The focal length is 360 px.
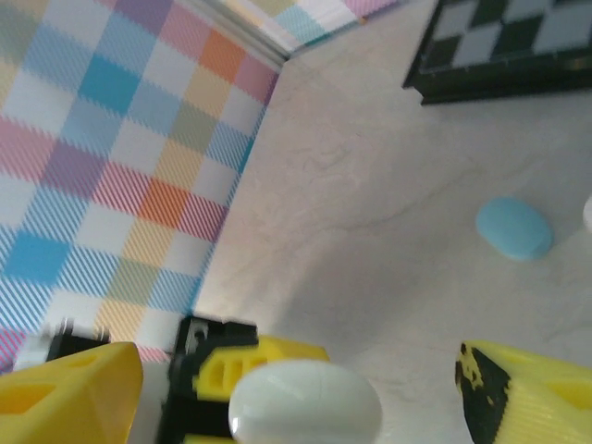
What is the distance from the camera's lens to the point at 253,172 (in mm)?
751

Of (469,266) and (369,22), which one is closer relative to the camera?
(469,266)

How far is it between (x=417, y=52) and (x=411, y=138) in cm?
9.8

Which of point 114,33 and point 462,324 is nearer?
point 462,324

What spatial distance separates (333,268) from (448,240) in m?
0.159

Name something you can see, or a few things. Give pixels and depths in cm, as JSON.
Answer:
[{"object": "chessboard", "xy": [504, 46], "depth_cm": 33.7}, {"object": "light blue case", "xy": [514, 228], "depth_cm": 29.3}]

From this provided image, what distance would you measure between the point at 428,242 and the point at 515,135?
13.1 centimetres

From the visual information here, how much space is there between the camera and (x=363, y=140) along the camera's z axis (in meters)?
0.516

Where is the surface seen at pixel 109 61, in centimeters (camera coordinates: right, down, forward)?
(-34.4, -30.5, 68.0)

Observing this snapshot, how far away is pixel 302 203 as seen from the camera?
58.1 cm

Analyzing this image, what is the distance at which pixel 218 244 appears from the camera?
770mm

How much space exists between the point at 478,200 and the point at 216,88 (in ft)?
2.071

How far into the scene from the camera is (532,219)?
285 mm

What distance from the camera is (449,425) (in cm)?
30.6

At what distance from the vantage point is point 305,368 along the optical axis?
114 mm

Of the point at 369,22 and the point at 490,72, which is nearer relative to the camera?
the point at 490,72

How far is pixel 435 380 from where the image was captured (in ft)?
1.073

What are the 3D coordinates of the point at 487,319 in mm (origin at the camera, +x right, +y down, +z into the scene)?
(168, 83, 310)
